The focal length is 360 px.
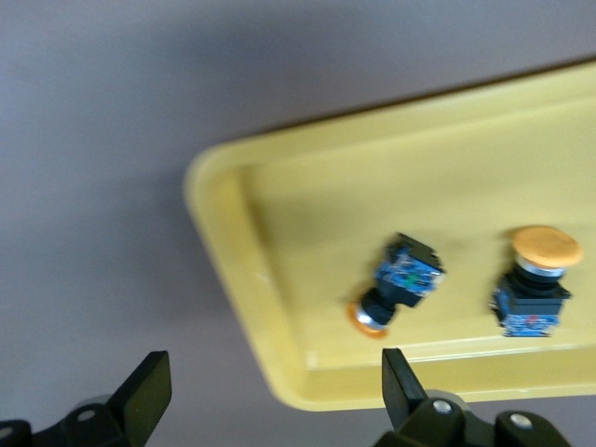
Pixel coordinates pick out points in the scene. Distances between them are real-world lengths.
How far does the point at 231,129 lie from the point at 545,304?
249 millimetres

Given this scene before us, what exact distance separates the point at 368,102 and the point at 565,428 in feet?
1.293

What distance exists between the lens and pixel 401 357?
137mm

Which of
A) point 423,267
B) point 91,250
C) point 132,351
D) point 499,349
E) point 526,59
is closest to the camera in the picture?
point 526,59

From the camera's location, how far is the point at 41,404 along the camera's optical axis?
1.391 ft

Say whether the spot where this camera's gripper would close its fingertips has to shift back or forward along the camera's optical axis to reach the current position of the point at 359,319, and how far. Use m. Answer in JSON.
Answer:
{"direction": "forward", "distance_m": 0.115}

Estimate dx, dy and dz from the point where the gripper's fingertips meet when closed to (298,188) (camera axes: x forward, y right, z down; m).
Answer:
(0.092, 0.010, -0.086)

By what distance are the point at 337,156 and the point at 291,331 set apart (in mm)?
168

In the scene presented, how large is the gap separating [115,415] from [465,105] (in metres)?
0.217

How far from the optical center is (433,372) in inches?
12.92

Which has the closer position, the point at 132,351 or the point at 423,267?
the point at 423,267

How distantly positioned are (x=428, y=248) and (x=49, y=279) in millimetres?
325

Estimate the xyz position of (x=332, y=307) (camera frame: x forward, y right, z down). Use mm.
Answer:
(310, 28, 71)

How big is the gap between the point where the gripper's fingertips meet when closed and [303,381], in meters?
0.202

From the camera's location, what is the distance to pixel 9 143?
10.03 inches

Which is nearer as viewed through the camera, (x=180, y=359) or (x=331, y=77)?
(x=331, y=77)

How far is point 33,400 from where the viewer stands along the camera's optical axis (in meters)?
0.422

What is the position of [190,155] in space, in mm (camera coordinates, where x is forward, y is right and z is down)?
(249, -76, -48)

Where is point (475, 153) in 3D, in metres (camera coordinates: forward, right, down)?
(0.232, 0.114, -0.047)

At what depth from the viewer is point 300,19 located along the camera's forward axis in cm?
20.1

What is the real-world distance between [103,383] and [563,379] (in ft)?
1.476

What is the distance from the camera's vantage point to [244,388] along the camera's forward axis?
377mm

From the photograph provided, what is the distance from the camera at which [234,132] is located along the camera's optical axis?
23.8cm

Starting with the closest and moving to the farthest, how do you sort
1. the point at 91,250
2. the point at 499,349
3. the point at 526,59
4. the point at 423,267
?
the point at 526,59 < the point at 423,267 < the point at 91,250 < the point at 499,349

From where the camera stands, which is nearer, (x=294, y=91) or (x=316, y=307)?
(x=294, y=91)

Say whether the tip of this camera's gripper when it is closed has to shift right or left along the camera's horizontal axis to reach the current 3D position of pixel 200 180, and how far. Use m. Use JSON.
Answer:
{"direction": "left", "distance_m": 0.052}

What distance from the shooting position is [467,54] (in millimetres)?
203
